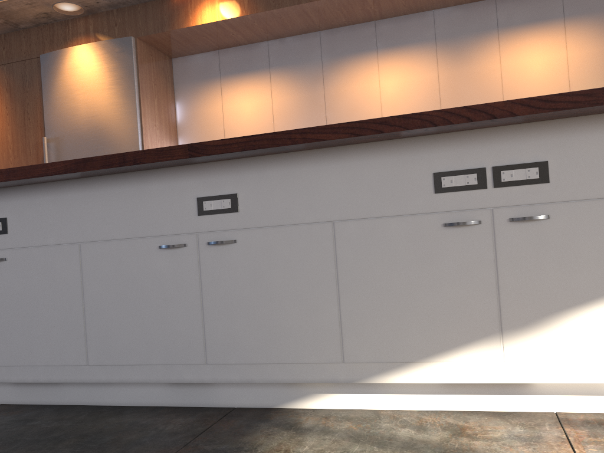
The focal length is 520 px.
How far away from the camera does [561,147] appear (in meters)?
1.59

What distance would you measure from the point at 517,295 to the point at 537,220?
24cm

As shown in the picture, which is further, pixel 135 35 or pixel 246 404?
pixel 135 35

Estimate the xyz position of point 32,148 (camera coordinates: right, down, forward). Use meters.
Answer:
(-2.62, -0.81, 4.70)

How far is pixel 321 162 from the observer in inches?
70.4

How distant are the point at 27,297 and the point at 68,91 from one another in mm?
3004

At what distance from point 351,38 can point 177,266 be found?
10.5 ft

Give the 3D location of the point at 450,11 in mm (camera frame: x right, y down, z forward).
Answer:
(1024, -1842, 4248)

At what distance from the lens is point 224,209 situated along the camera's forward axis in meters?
1.88

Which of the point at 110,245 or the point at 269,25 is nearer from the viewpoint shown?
the point at 110,245

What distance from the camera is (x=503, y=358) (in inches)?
64.4

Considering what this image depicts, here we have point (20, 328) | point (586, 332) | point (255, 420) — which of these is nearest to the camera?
point (586, 332)

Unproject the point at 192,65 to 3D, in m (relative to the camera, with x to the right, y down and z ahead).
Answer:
(-1.23, -1.61, 4.87)

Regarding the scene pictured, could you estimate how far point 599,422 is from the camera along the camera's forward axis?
1.54 meters

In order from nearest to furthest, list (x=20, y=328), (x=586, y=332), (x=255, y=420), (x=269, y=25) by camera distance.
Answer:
(x=586, y=332) < (x=255, y=420) < (x=20, y=328) < (x=269, y=25)

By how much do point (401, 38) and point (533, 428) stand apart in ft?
11.8

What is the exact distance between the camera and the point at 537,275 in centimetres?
161

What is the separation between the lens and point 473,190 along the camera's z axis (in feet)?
5.43

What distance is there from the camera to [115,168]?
1.90m

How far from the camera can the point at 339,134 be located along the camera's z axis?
1649 mm

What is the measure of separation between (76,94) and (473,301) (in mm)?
4108

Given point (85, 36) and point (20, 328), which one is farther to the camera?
point (85, 36)

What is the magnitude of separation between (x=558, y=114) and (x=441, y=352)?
0.81m
